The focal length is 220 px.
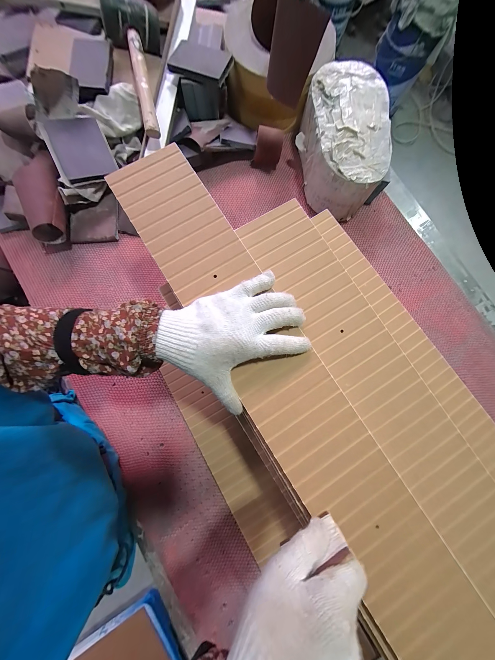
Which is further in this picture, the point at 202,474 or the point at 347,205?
the point at 347,205

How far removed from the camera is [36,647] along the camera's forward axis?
0.17m

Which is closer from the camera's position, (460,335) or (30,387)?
(30,387)

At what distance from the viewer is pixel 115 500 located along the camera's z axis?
0.32 meters

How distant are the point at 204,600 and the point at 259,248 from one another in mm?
636

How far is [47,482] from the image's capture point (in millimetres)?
238

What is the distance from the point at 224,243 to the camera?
0.30m

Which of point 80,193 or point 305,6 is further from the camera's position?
point 80,193

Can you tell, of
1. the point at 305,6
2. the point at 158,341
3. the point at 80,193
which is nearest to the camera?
the point at 158,341

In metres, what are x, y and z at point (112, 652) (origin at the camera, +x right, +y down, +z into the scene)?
(-0.559, 1.334, 0.899)

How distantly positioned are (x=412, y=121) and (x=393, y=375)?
181.5cm

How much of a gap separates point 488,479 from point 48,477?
66.5cm

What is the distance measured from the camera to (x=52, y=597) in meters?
0.20

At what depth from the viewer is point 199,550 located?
42.2 cm

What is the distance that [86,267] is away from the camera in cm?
51.6

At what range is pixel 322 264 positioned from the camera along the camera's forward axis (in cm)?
31.7

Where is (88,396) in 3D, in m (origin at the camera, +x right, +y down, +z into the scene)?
(-0.341, 0.143, 0.466)

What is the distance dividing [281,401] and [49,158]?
66.7 centimetres

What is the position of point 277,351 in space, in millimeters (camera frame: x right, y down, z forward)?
(35, 25, 254)

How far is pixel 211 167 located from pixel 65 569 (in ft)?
2.44

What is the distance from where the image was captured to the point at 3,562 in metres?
0.18

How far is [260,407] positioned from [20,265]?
2.077 feet

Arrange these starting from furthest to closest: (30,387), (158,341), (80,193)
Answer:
(80,193), (30,387), (158,341)
